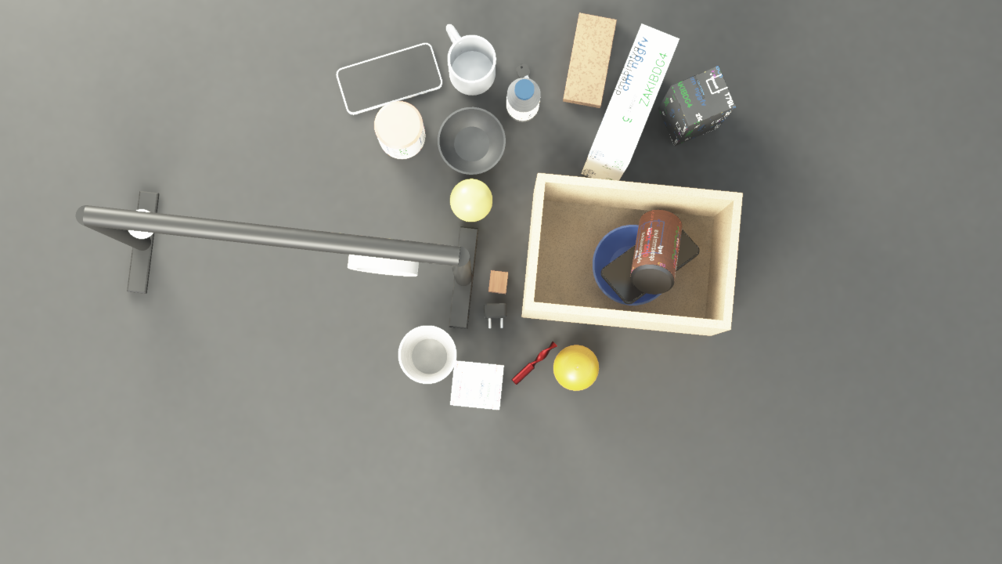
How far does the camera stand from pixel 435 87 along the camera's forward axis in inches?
105.40

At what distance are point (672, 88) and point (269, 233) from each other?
648 mm

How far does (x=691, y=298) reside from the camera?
2.661 metres

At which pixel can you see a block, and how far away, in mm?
(498, 282), 2643 mm

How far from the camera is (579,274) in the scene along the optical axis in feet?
8.735

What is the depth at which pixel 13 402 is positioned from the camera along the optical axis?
264.4 cm

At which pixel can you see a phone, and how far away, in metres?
(389, 78), 2.678 metres

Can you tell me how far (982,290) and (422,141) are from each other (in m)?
0.917

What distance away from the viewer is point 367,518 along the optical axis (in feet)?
8.646

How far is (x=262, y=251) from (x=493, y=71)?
18.22 inches

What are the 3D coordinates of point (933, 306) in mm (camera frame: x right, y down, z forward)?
(685, 39, 2666)

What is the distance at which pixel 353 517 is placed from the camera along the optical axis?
8.646 ft

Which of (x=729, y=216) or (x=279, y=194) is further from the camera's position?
(x=279, y=194)

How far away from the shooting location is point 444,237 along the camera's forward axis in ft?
8.754

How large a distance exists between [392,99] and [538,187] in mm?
352

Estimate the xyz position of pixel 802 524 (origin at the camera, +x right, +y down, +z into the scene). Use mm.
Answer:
(473, 380, 2639)

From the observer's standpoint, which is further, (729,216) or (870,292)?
(870,292)

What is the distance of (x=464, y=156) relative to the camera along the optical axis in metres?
2.674
